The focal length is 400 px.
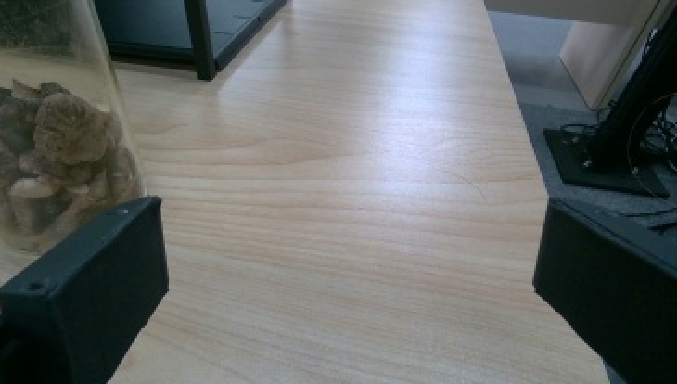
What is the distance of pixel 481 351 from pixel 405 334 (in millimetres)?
26

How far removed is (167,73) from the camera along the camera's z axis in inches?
10.75

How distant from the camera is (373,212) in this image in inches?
7.28

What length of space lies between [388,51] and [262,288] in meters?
0.238

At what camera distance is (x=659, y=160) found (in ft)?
4.491

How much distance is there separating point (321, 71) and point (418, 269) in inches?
7.00

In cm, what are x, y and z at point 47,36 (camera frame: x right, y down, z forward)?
(-8.8, -4.7, 11.5)

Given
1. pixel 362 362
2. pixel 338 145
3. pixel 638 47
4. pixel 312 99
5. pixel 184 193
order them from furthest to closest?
pixel 638 47 → pixel 312 99 → pixel 338 145 → pixel 184 193 → pixel 362 362

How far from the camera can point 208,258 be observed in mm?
158

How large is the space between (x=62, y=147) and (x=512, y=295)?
172mm

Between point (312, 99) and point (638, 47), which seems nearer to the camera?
point (312, 99)

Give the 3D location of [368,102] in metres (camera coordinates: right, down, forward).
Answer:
(0.019, -0.057, 0.259)

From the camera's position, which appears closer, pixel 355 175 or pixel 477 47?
pixel 355 175

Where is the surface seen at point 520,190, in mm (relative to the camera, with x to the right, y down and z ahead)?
(90, -1, 205)

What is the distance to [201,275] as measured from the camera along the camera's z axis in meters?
0.152

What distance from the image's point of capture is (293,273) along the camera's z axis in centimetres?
15.7

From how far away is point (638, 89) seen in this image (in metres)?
1.160

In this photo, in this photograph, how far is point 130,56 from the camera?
0.933 feet

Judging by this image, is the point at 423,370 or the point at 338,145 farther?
the point at 338,145

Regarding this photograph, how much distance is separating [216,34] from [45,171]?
20.6cm

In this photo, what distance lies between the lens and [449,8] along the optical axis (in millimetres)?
408

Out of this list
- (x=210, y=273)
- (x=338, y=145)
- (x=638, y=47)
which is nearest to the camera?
(x=210, y=273)

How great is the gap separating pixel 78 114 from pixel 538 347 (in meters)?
0.177
